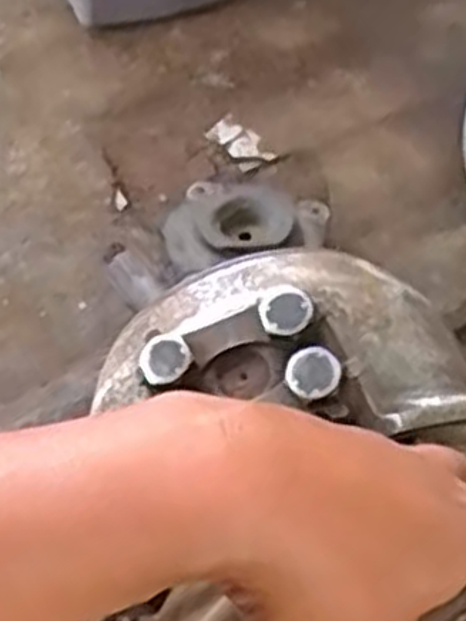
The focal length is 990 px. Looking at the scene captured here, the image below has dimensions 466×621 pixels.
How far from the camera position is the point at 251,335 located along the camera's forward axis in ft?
1.137

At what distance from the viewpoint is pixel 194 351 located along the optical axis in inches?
13.65

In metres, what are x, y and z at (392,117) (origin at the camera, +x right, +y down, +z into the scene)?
(0.150, -0.183, 0.956)

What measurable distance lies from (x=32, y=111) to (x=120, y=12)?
141mm

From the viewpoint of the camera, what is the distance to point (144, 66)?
98.2 cm

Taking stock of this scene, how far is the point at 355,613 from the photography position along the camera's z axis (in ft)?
0.844

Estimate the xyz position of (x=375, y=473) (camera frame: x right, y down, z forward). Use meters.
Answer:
(0.038, 0.044, 0.269)

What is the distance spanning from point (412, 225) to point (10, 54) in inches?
17.04

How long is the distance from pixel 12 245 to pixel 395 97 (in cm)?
39.6

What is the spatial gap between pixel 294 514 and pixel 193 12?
2.838 feet

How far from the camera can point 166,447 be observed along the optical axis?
24.1 cm

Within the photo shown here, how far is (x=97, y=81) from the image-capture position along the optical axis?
3.184 feet

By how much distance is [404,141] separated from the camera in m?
0.936

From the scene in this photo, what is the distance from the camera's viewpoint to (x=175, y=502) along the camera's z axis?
23.5 centimetres

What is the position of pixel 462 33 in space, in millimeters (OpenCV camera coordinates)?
(228, -277, 1018)

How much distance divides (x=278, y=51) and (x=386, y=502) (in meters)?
0.803

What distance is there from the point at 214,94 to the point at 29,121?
0.594 feet

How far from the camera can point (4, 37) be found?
99.5 centimetres
